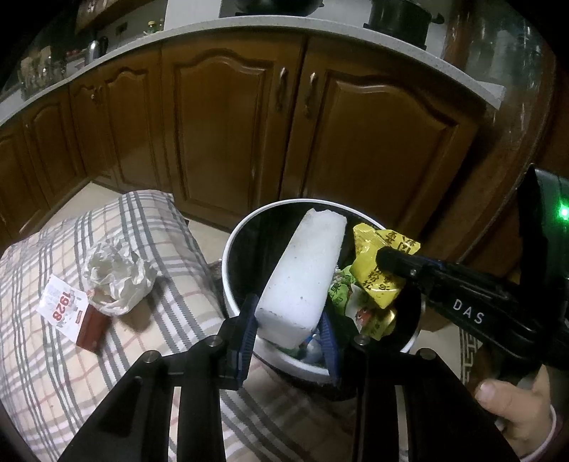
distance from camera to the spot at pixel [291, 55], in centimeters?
36 centimeters

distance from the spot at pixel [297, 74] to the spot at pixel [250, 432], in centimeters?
57 centimeters

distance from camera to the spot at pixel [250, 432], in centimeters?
11 centimeters

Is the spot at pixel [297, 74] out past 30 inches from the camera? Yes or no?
no

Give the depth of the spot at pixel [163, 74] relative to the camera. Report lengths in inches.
17 inches

